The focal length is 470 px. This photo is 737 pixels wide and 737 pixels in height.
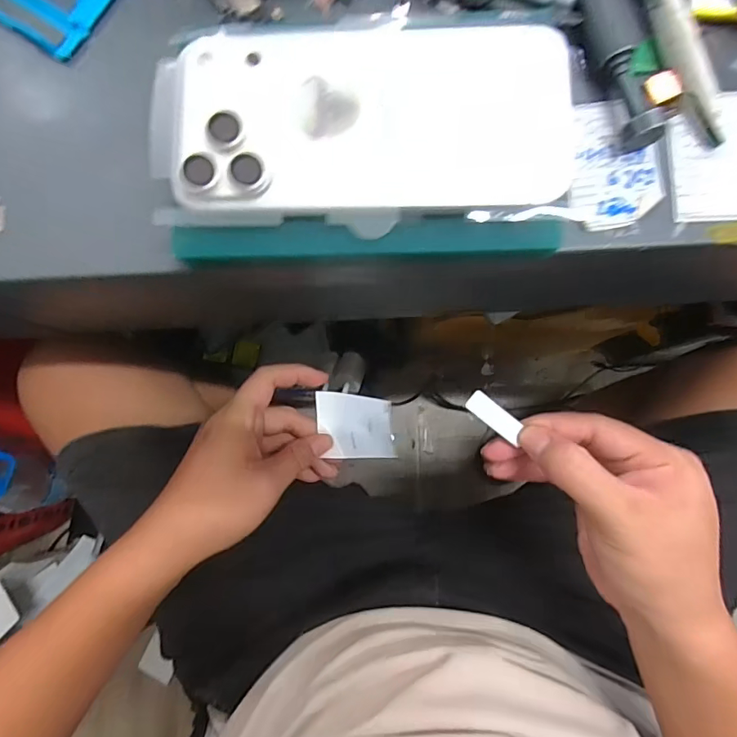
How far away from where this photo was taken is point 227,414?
320mm

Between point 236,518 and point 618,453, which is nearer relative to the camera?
point 618,453

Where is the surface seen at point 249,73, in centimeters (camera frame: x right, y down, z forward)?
(-4.9, -12.1, 19.2)

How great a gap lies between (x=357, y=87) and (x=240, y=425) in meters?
0.216

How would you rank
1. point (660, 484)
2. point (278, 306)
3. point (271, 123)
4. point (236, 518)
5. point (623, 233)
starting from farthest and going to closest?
point (278, 306) > point (236, 518) > point (660, 484) > point (623, 233) > point (271, 123)

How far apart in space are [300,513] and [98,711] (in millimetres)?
786

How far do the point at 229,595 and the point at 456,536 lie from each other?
0.679 ft

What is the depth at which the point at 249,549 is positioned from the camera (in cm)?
41.2

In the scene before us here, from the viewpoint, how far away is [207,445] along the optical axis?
0.314 meters

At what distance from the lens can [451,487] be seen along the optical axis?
2.971 ft

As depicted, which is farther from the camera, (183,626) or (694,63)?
(183,626)

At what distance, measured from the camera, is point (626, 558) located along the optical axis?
243 millimetres

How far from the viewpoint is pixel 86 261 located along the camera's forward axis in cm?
22.0

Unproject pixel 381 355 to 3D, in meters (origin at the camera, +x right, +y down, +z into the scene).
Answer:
(0.019, -0.019, 0.693)

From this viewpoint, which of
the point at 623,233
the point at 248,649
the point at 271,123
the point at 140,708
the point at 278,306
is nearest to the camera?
the point at 271,123

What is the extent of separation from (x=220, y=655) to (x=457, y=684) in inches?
8.02

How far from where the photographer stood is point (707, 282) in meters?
0.531

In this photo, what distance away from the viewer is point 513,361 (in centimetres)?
92.3

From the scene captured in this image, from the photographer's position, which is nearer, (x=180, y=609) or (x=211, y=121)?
(x=211, y=121)

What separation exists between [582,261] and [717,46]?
40.5cm

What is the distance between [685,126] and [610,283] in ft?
1.403

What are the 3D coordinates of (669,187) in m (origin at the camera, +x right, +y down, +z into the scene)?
(0.136, -0.082, 0.211)

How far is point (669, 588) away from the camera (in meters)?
0.245
